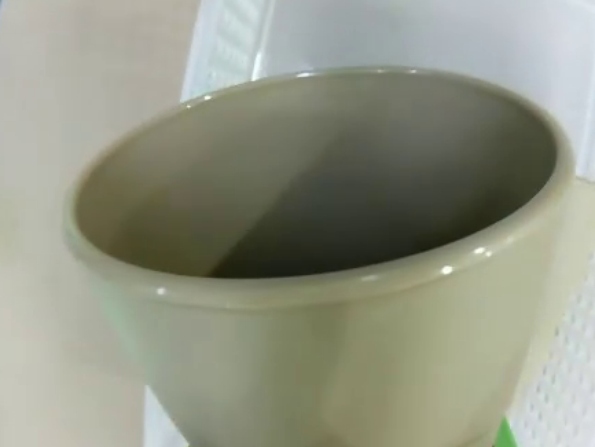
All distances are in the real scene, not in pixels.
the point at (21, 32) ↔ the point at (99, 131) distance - 0.099 m.
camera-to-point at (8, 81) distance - 0.283 m.
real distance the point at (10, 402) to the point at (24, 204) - 0.135 m.
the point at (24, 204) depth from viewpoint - 0.284 m.
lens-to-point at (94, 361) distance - 0.284 m.
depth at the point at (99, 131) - 0.278 m.
